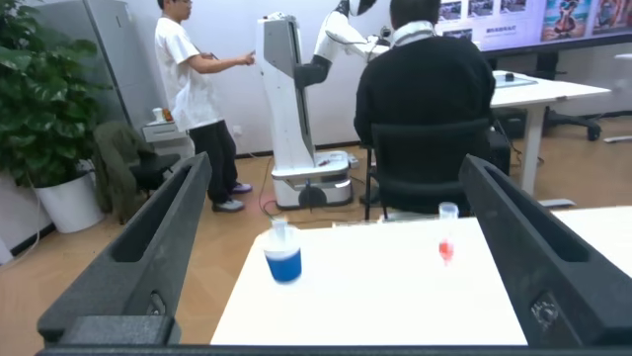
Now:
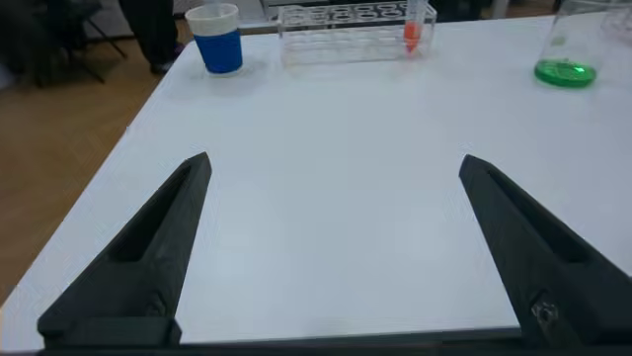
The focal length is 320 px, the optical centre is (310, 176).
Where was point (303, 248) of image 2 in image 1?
out of view
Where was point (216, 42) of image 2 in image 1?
[282, 263]
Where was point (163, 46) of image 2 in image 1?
[225, 189]
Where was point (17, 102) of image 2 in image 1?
[100, 238]
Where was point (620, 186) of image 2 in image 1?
out of view
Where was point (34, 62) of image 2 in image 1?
[120, 205]
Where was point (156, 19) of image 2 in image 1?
[222, 168]
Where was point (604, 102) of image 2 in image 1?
out of view
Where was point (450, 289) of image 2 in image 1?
out of view
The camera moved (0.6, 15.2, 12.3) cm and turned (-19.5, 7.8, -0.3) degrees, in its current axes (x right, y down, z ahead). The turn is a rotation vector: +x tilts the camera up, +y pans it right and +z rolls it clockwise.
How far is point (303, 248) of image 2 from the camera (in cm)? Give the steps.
Match in image 1: out of view, so can't triangulate
Estimated depth ≈ 26.7 cm
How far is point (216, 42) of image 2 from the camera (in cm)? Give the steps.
Match in image 1: (282, 263)
Lens distortion: small
Corrected for the turn = (282, 263) rotated by (19.5, -7.8, 0.3) degrees = (238, 152)
Disparity in y = 152 - 42 = 110 px
Pixels from centre = 152 - 176 = -24 px
Depth = (focal length · move down - pixels from centre · move ahead) / disparity = (320 · 15.2 - (-24) · 12.3) / 110 = (4864 - (-295.2)) / 110 = 5159.2 / 110 = 46.9 cm
